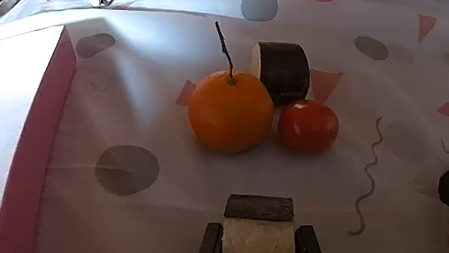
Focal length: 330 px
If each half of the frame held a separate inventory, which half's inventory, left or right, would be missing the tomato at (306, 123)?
left
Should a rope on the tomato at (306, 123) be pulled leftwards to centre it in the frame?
yes
